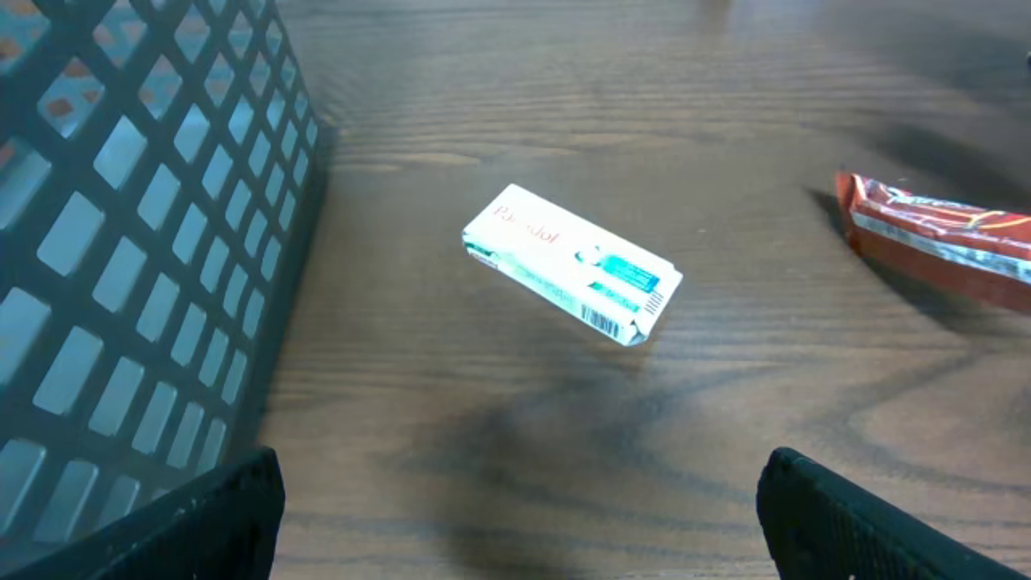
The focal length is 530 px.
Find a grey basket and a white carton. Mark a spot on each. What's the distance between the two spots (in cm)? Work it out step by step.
Grey basket: pixel (158, 126), depth ≈ 20.0 cm
White carton: pixel (606, 281), depth ≈ 30.0 cm
Difference across the image ≈ 19.7 cm
Depth difference = 30.0 - 20.0 = 10.0 cm
Total distance = √(difference across the image² + depth difference²) = √(19.7² + 10.0²) = 22.1 cm
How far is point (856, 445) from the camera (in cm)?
26.7
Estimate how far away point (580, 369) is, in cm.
30.3
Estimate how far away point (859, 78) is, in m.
0.410
